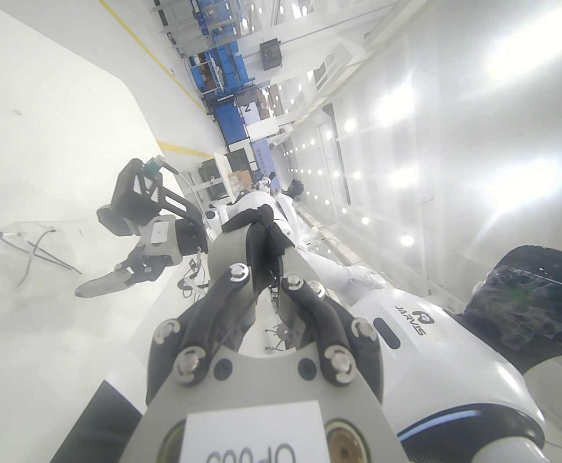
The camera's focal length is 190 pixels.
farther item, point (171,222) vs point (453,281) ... Point (453,281).
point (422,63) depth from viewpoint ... 3.39 metres.
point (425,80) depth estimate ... 3.41 metres.
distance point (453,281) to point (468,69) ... 3.67 metres.
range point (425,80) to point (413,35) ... 0.81 metres.
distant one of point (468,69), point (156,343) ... Point (468,69).
